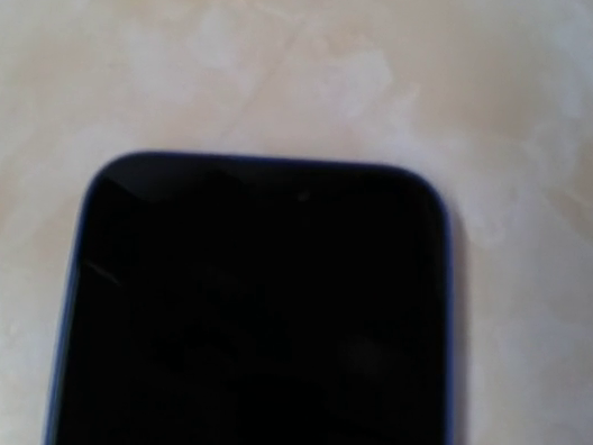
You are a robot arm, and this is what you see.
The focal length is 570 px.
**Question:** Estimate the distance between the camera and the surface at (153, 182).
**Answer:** 11.5 cm

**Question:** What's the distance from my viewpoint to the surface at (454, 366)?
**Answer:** 10.8 cm

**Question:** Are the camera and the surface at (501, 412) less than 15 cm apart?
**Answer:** yes

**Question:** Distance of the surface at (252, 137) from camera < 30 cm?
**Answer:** yes

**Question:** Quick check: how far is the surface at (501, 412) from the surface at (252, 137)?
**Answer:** 7.7 cm

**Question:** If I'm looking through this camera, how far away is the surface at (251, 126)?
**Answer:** 12.5 cm

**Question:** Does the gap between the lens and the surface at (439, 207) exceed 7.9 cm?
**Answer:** yes

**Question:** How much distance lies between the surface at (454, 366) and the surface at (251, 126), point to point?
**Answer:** 6.6 cm

